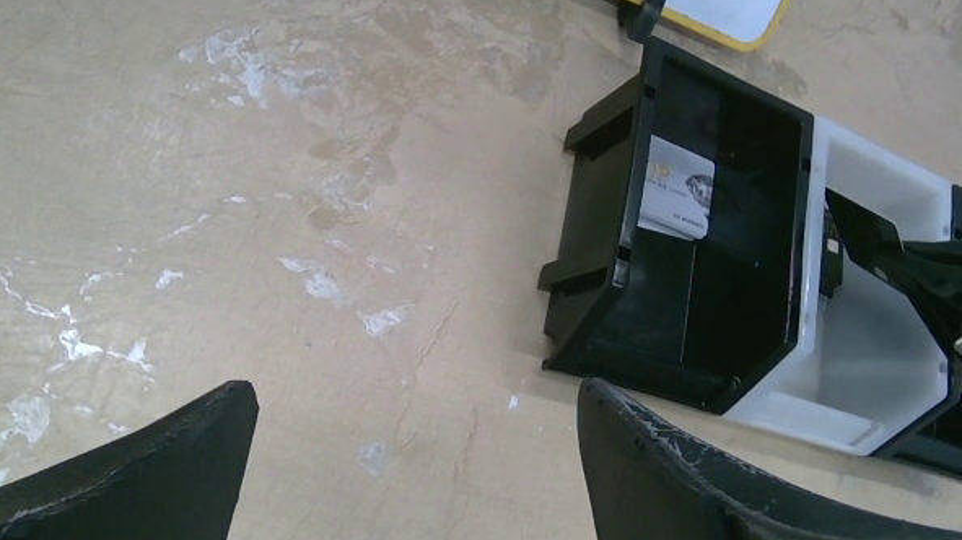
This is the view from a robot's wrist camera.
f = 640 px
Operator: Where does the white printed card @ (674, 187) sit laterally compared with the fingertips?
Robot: 15.5 cm right.
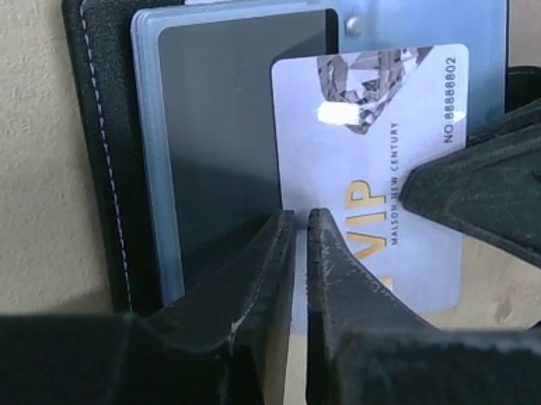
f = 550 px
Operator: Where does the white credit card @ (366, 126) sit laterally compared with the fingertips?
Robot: 1.8 cm right.
